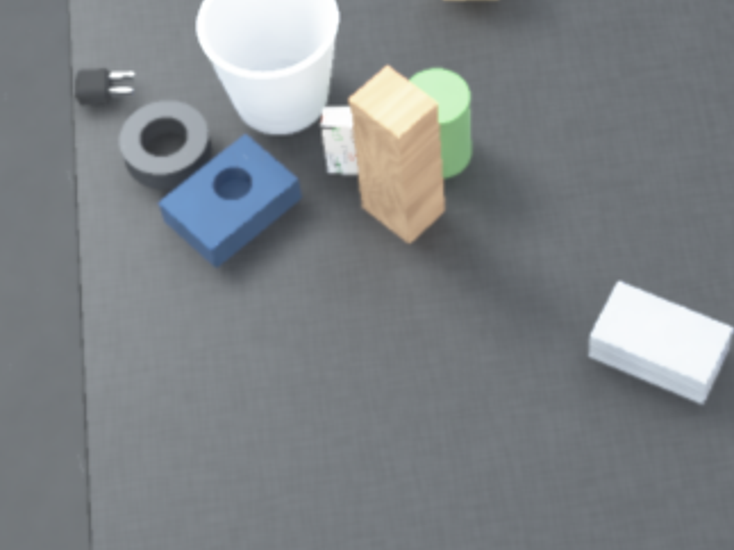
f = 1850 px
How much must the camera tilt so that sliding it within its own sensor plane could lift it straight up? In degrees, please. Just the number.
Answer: 59
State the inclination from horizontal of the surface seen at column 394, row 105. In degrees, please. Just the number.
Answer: 0
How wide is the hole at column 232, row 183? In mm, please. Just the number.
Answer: 26
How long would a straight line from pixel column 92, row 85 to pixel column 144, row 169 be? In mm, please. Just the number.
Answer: 82
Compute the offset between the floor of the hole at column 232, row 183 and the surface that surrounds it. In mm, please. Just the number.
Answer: 15
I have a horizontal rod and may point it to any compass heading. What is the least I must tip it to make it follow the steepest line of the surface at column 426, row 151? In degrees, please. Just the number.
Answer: 90
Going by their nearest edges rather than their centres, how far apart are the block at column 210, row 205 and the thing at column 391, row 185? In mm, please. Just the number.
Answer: 41
